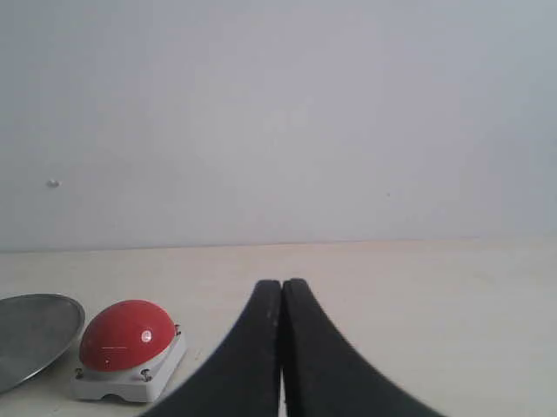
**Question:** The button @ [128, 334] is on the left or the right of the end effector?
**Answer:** left

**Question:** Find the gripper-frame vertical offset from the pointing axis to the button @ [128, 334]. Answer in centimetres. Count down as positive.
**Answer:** 19.2

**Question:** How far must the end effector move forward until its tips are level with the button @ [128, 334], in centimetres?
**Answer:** 23.1

